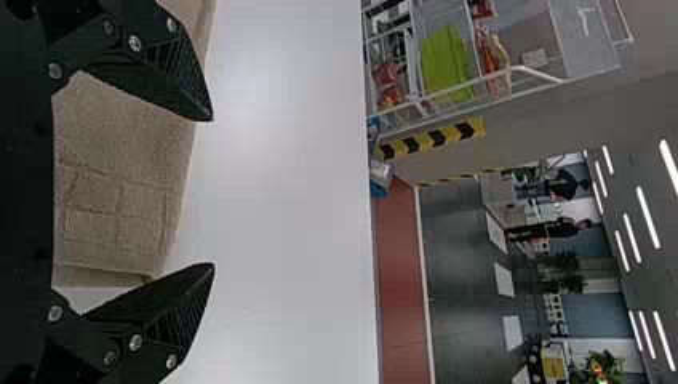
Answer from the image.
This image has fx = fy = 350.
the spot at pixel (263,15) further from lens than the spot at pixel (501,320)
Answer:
Nope.
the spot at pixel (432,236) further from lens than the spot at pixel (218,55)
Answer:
Yep.
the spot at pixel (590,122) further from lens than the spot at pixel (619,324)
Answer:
Nope.
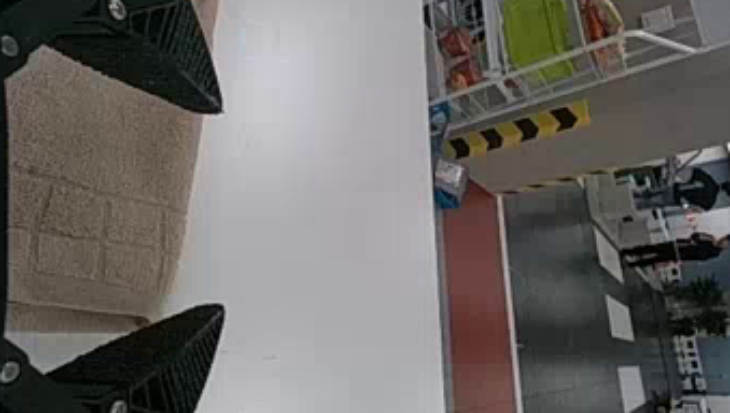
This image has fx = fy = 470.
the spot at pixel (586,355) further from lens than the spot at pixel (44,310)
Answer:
Yep.
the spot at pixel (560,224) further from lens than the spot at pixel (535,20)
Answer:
Yep.
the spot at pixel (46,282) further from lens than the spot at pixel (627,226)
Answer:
Nope.
